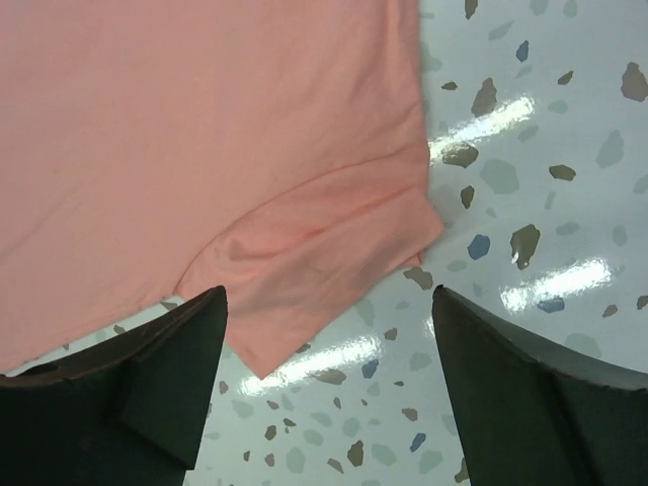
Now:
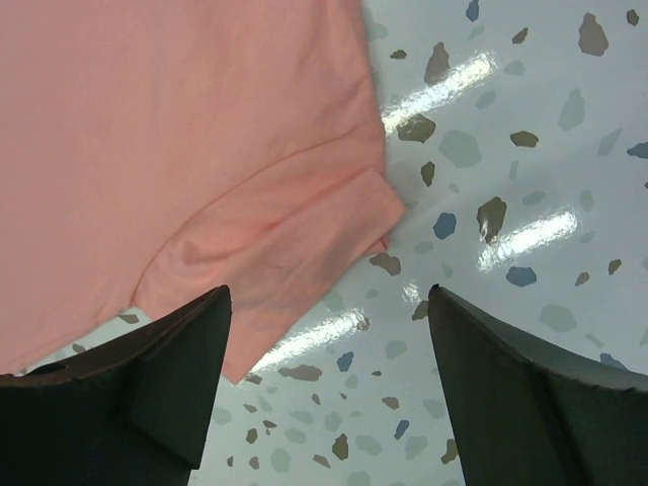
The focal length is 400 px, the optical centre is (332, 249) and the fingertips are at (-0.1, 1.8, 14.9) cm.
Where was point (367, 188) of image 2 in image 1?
[410, 206]
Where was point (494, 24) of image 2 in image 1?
[542, 66]
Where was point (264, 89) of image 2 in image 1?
[321, 106]
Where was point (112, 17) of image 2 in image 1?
[191, 31]
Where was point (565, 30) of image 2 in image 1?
[609, 76]
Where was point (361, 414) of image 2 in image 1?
[380, 423]
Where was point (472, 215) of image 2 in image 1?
[506, 239]
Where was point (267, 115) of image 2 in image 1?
[322, 130]
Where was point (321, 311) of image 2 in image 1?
[352, 317]
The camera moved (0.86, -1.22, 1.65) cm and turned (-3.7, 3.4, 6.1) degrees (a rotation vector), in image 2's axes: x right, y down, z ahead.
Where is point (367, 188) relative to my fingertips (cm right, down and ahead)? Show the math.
Match in image 1: (410, 206)
Lens distortion: small
With the camera's turn undone = (410, 206) rotated by (3.7, -3.4, -6.1) degrees = (380, 173)
Shift in y = 173 - 188 = -15 px
Pixels from centre = 173 - 249 = -76 px
Depth = (focal length · move down - pixels from centre · move ahead) / shift = (400 · (-1.22) - (-76) · 1.65) / (-15) = (-488 - (-125.4)) / (-15) = -362.6 / (-15) = 24.2 cm
Right of the camera = (x - centre x) · depth / focal length = (367 - 332) · 24.2 / 400 = 2.1 cm
Down from the camera = (y - centre y) · depth / focal length = (188 - 249) · 24.2 / 400 = -3.7 cm
Offset = (right, down, depth) - fingertips = (2.1, -3.7, 24.2) - (-0.1, 1.8, 14.9) = (2.2, -5.5, 9.3) cm
Between the fingers? no
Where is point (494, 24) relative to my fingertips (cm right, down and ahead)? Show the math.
Match in image 1: (542, 66)
Lens distortion: small
With the camera's turn undone = (542, 66) rotated by (3.7, -3.4, -6.1) degrees = (497, 19)
Shift in y = 19 - 24 = -5 px, too small to triangulate
Depth ≈ 20.3 cm
Right of the camera ≈ 8.4 cm
Down from the camera ≈ -11.6 cm
Offset = (right, down, depth) - fingertips = (8.4, -11.6, 20.3) - (-0.1, 1.8, 14.9) = (8.5, -13.4, 5.4) cm
Between the fingers? no
